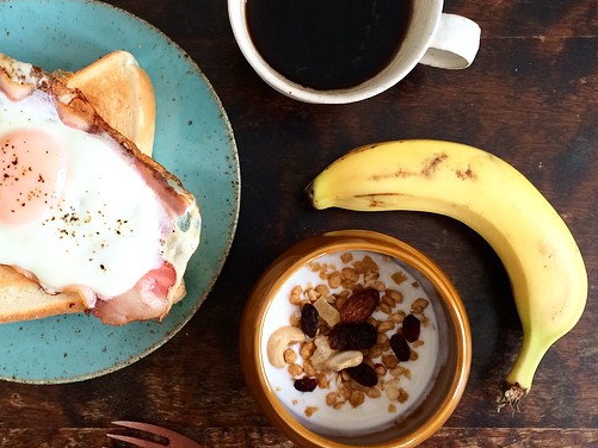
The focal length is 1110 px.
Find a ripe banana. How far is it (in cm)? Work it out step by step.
Pixel: (488, 216)
Edge pixels: (374, 144), (581, 313)
Size in pixels = sqrt((581 - 374)^2 + (313 - 144)^2) = 267 px
Actual size ≈ 13.7 cm
Depth = focal length * actual size / size in pixels = 1110 * 13.7 / 267 = 57.0 cm
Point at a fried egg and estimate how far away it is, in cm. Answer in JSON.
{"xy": [42, 192], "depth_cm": 53.6}
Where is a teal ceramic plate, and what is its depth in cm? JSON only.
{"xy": [177, 151], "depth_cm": 57.4}
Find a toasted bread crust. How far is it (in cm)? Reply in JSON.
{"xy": [6, 285], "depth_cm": 57.6}
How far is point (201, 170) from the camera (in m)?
0.573
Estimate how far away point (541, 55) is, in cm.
59.9
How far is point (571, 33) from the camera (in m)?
0.599
